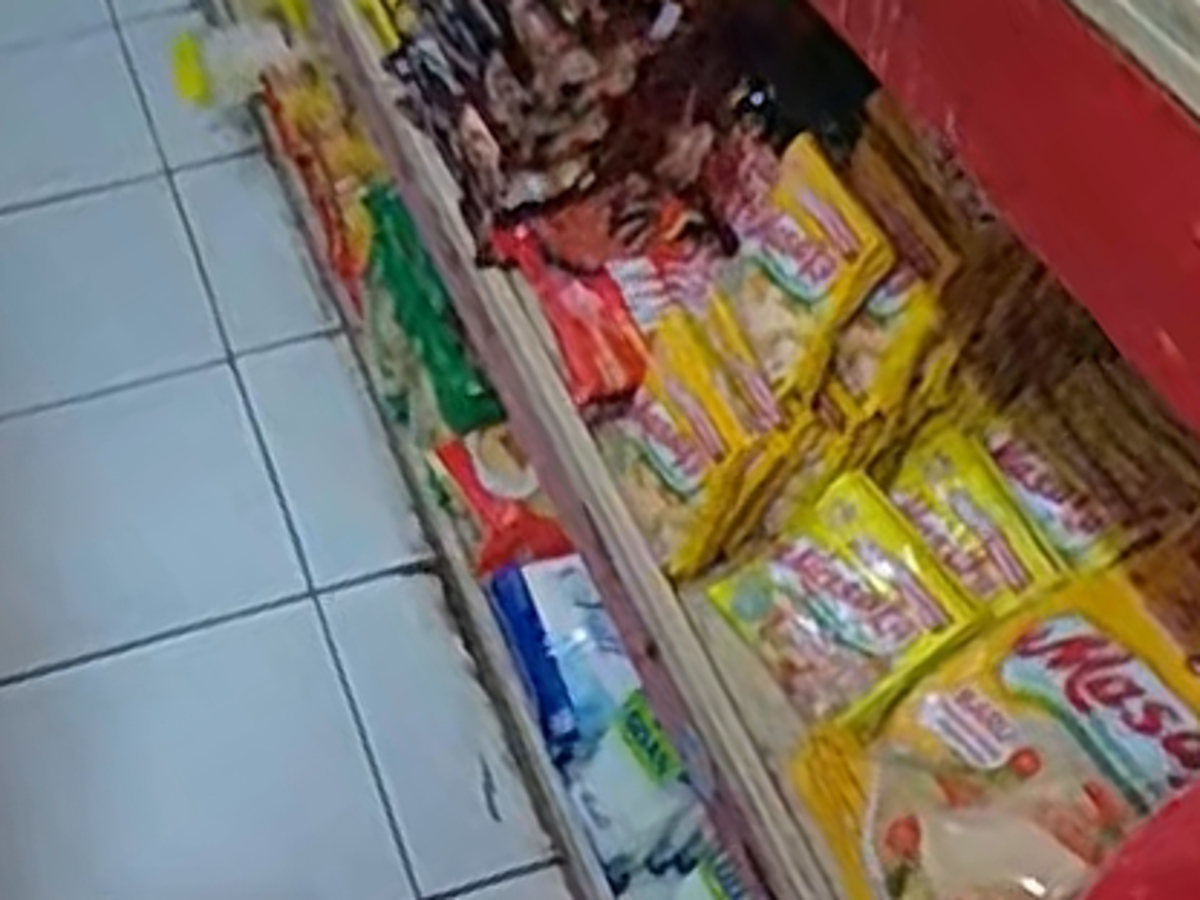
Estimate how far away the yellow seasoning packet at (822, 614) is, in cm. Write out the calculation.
Endpoints: (761, 665), (922, 538)
Physical span ≈ 8.0 cm
Apparent span = √((922 − 761)² + (665 − 538)²) = 205 px
Focal length ≈ 1740 px
Distance from the camera = focal length × physical span ÷ apparent span = 1740 × 8.0 ÷ 205 = 67.9 cm
